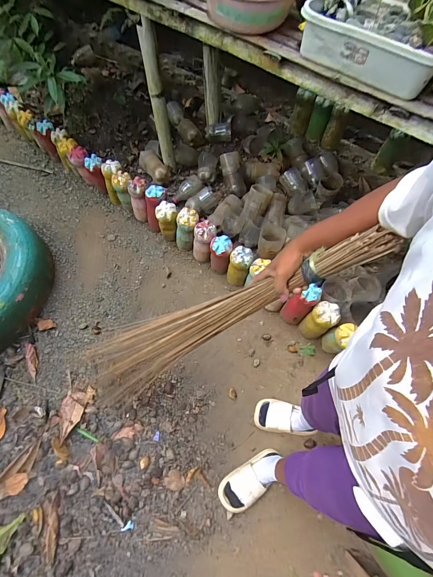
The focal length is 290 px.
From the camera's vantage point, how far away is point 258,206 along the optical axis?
1.212 metres

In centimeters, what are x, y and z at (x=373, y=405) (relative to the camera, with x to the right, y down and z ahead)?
(14.0, 10.4, 26.7)

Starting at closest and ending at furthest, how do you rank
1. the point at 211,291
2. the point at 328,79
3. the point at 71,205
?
the point at 328,79
the point at 211,291
the point at 71,205

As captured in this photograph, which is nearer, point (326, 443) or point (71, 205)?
point (326, 443)

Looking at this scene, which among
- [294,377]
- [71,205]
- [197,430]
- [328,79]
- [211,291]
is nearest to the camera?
[328,79]

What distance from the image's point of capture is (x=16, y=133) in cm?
159.9

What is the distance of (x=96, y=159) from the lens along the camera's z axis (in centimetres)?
132.0

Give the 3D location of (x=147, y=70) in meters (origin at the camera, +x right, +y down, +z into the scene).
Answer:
(-0.241, -0.762, 1.015)

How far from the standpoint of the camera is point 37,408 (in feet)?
3.376

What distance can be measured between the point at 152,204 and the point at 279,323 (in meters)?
0.731

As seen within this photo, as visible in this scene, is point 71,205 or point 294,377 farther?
point 71,205

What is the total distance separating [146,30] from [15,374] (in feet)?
4.134

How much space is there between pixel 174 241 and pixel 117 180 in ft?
1.181

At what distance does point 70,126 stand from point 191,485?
1718 mm

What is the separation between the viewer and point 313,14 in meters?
0.616

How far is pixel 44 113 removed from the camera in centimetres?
153.5

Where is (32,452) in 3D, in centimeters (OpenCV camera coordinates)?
(-60.6, 53.9, 95.0)

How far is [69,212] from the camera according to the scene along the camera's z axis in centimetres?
141.8

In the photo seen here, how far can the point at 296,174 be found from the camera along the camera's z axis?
52.51 inches

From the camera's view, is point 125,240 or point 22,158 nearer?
point 125,240

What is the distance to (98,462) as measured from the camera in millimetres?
945

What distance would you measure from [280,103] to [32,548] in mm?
2321

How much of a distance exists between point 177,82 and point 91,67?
603mm
